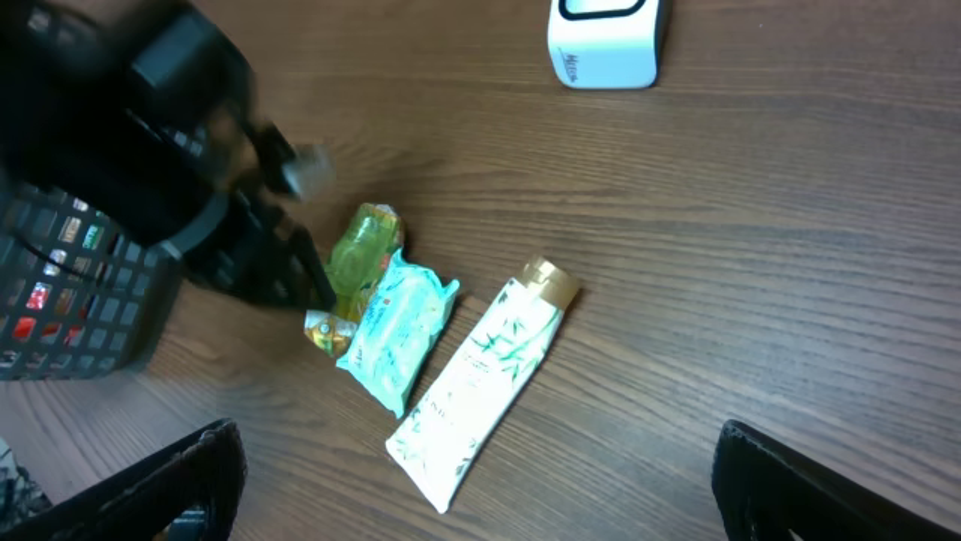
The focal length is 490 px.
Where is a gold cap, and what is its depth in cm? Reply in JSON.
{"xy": [551, 284], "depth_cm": 36.6}
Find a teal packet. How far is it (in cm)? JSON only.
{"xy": [412, 302], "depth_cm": 43.1}
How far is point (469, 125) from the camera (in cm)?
49.9
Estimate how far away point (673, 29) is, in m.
0.43
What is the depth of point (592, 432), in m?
0.36
